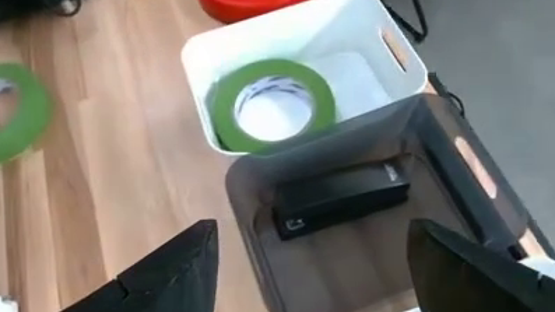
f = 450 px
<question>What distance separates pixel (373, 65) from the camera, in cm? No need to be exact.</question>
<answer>Roughly 48cm from the viewpoint.</answer>
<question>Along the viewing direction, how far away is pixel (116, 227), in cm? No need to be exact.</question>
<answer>Somewhere near 43cm.</answer>
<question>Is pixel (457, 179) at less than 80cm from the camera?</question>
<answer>Yes</answer>
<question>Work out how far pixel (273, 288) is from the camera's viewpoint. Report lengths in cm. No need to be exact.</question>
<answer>It's 39cm away.</answer>
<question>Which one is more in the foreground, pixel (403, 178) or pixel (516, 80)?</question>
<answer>Pixel (403, 178), it seems.</answer>
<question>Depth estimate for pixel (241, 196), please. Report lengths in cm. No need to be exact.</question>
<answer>38cm.</answer>
